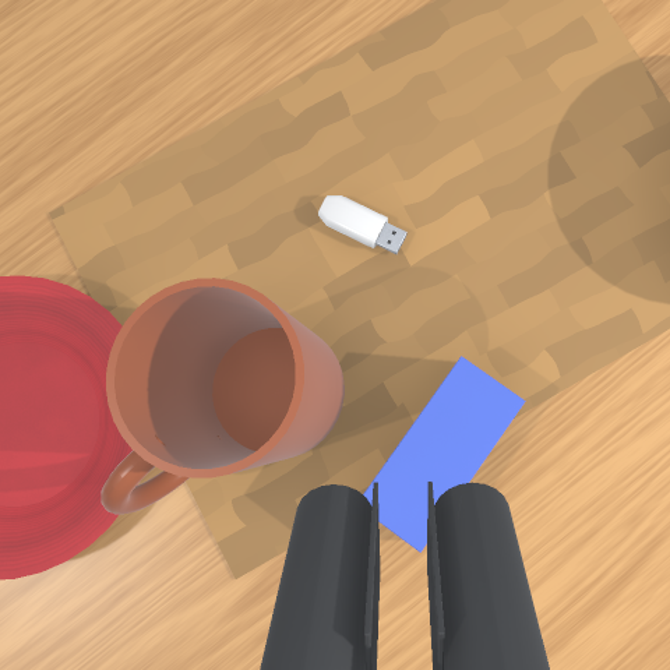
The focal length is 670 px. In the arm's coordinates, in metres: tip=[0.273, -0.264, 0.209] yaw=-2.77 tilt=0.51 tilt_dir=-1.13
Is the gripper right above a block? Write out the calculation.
Block: pixel (443, 448)
Where the gripper would land: (419, 461)
Error right in the image ≈ 0.011 m
Error up in the image ≈ 0.005 m
Image right, in the arm's axes = (cos(yaw), sin(yaw)) = (cos(-2.77), sin(-2.77)) = (-0.932, -0.363)
Image up, in the arm's axes = (-sin(yaw), cos(yaw)) = (0.363, -0.932)
Move = error right · image right + error up · image up = 0.011 · (-0.932, -0.363) + 0.005 · (0.363, -0.932) = (-0.008, -0.009) m
New position = tip + move = (0.273, -0.264) + (-0.008, -0.009) = (0.265, -0.273) m
Length of the move = √((-0.008)² + (-0.009)²) = 0.012 m
Lined up (within 0.02 m)? 0.012 < 0.02, so yes
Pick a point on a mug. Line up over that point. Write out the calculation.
Mug: pixel (214, 388)
Where the gripper would land: (419, 461)
Error right in the image ≈ -0.102 m
Error up in the image ≈ 0.035 m
Image right, in the arm's axes = (cos(yaw), sin(yaw)) = (cos(-2.77), sin(-2.77)) = (-0.932, -0.363)
Image up, in the arm's axes = (-sin(yaw), cos(yaw)) = (0.363, -0.932)
Move = error right · image right + error up · image up = -0.102 · (-0.932, -0.363) + 0.035 · (0.363, -0.932) = (0.108, 0.004) m
New position = tip + move = (0.273, -0.264) + (0.108, 0.004) = (0.381, -0.260) m
Length of the move = √(0.108² + 0.004²) = 0.108 m
Lined up before the move (within 0.02 m)? 0.108 ≥ 0.02, so no
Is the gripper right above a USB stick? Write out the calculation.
USB stick: pixel (360, 224)
Where the gripper would land: (419, 461)
Error right in the image ≈ -0.028 m
Error up in the image ≈ 0.116 m
Image right, in the arm's axes = (cos(yaw), sin(yaw)) = (cos(-2.77), sin(-2.77)) = (-0.932, -0.363)
Image up, in the arm's axes = (-sin(yaw), cos(yaw)) = (0.363, -0.932)
Move = error right · image right + error up · image up = -0.028 · (-0.932, -0.363) + 0.116 · (0.363, -0.932) = (0.068, -0.098) m
New position = tip + move = (0.273, -0.264) + (0.068, -0.098) = (0.341, -0.362) m
Length of the move = √(0.068² + (-0.098)²) = 0.119 m
Lined up (within 0.02 m)? 0.119 ≥ 0.02, so no
